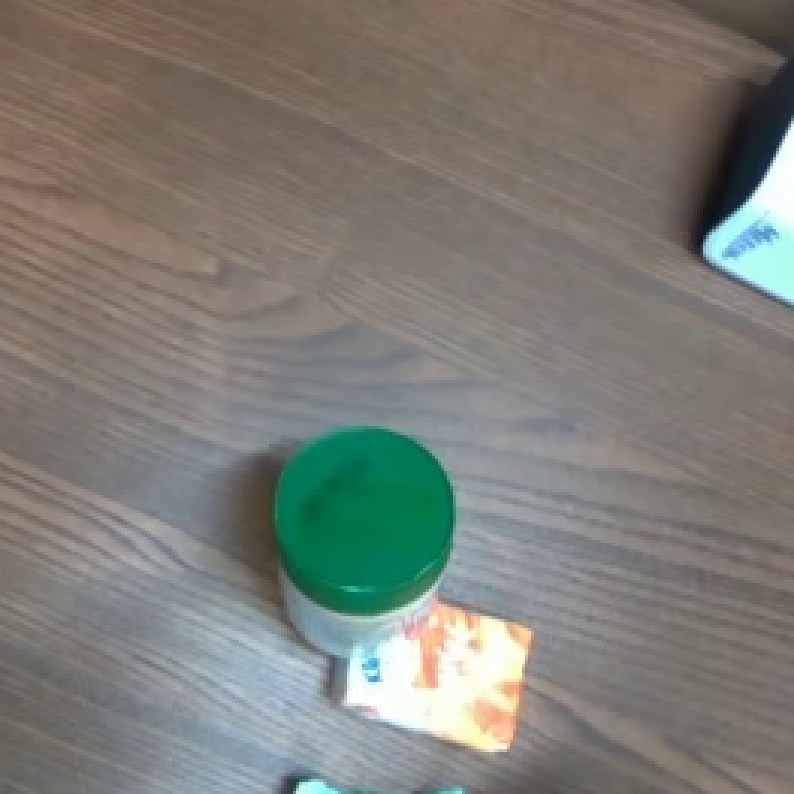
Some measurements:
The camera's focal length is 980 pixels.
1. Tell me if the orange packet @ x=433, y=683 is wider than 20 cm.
no
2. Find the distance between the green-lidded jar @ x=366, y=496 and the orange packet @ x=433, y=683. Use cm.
approx 10.1 cm
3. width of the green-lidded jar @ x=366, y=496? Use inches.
2.4 in
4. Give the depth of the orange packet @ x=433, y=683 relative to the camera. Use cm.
40.4 cm from the camera.
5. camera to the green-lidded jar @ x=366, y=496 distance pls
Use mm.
I'd estimate 355 mm.
